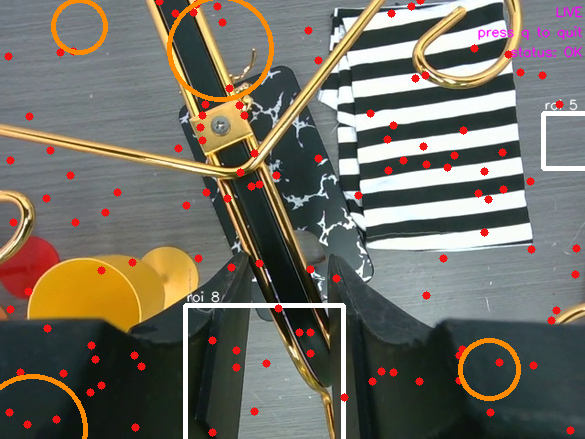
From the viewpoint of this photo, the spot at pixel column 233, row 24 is 0.419 metres away.
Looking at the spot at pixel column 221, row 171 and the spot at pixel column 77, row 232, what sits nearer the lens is the spot at pixel column 221, row 171.
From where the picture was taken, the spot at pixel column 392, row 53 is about 0.406 metres away.
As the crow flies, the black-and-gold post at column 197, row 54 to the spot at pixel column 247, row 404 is 0.399 metres.
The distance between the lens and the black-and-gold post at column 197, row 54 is 0.131 metres.
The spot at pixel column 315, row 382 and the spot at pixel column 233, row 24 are 0.413 metres apart.
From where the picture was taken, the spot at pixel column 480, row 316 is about 0.415 metres away.
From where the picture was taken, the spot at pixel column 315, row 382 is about 0.138 metres away.
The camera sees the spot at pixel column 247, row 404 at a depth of 0.418 metres.
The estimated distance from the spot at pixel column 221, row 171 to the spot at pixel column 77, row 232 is 0.371 metres.
